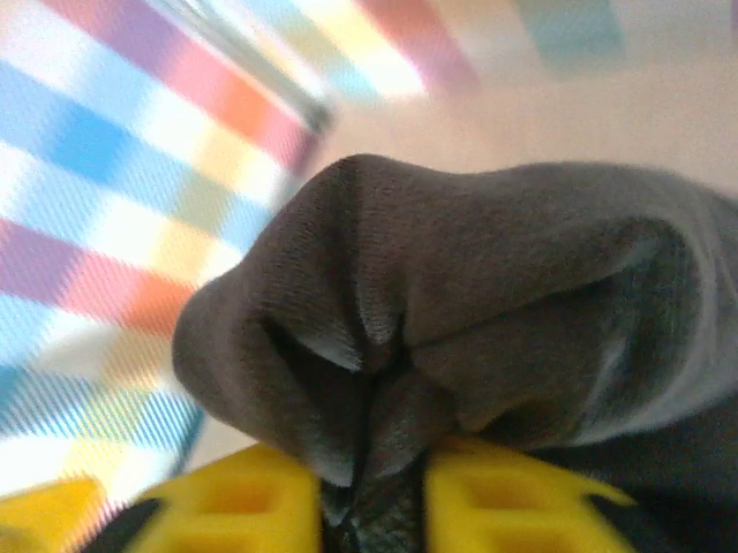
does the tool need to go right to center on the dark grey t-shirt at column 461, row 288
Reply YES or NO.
YES
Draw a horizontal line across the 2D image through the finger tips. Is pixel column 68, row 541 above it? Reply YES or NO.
NO
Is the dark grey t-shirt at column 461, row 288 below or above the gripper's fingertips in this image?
above
